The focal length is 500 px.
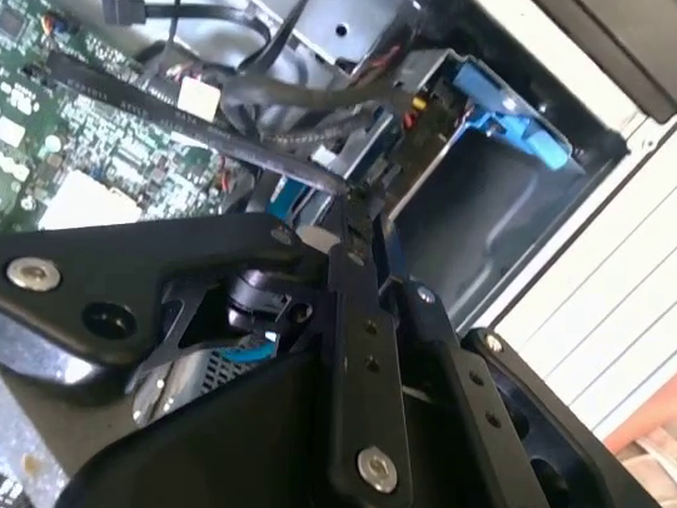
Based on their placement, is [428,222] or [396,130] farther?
[428,222]

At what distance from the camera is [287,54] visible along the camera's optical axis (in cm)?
28.8

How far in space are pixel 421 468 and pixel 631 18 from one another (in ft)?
0.466

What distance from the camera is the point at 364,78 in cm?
21.6

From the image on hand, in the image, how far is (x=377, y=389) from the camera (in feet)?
0.256

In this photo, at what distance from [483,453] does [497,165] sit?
0.188 meters

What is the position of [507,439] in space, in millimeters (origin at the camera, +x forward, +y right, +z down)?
(79, 27, 30)

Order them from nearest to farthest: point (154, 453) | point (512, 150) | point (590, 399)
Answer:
point (154, 453) → point (512, 150) → point (590, 399)

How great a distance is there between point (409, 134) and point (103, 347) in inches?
4.78

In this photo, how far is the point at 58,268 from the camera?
0.236 ft

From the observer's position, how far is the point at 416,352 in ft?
0.344

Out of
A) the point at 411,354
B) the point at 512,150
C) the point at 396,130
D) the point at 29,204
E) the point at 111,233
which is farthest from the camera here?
the point at 29,204

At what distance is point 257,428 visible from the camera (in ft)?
0.231

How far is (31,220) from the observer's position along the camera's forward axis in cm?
29.7

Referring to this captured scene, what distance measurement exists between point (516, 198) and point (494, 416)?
0.481ft

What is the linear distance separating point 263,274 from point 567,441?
0.067 m

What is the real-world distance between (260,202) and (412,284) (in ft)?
0.312

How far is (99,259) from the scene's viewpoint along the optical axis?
77mm

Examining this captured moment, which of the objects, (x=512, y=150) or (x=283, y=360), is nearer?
(x=283, y=360)

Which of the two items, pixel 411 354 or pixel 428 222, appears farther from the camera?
pixel 428 222

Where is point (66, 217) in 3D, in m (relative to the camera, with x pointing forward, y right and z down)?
(0.290, -0.159, -0.022)

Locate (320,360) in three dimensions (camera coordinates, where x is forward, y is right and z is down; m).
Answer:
(0.086, -0.003, 0.019)

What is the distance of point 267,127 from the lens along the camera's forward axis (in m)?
0.297
